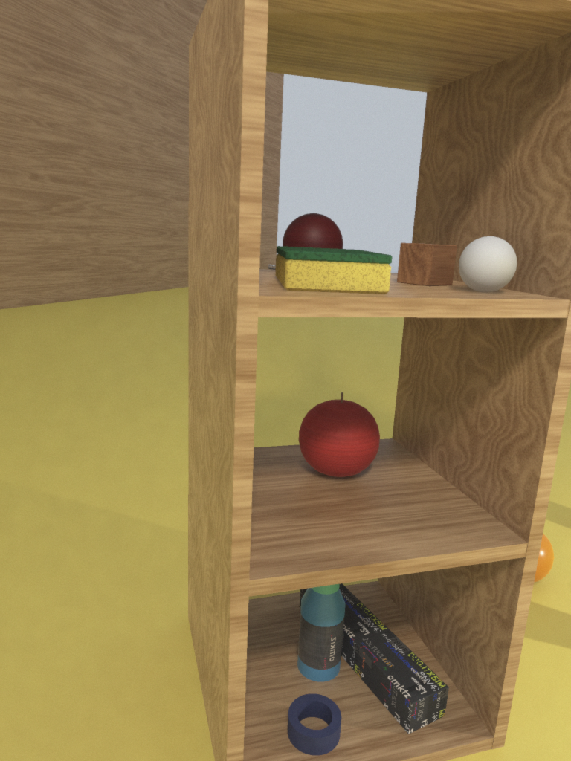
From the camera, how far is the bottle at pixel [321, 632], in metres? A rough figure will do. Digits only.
0.56
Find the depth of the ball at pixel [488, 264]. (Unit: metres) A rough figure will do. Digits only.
0.42
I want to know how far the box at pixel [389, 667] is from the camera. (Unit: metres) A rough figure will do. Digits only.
0.55
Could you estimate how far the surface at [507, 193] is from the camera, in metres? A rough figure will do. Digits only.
0.48
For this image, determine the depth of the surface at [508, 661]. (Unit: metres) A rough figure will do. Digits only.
0.49
